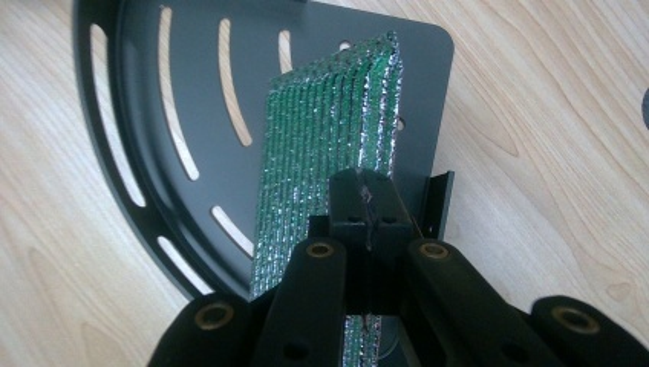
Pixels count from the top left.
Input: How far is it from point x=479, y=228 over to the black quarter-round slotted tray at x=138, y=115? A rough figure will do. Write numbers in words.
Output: two hundred thirty-one millimetres
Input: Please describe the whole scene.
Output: A dark gripper reaches in from the bottom of the view, with its jaws over a shiny, ribbed green and silver item. Beneath that is a dark, rounded metal tray with long curved slots, all on a pale wood-grain surface.
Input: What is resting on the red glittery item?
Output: The glittery item is green, not red.
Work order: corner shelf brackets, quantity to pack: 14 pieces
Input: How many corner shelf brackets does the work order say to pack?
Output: The work order says to pack 14 pieces.
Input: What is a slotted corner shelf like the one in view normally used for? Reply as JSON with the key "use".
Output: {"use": "holding items such as toiletries in a corner while letting water drain"}
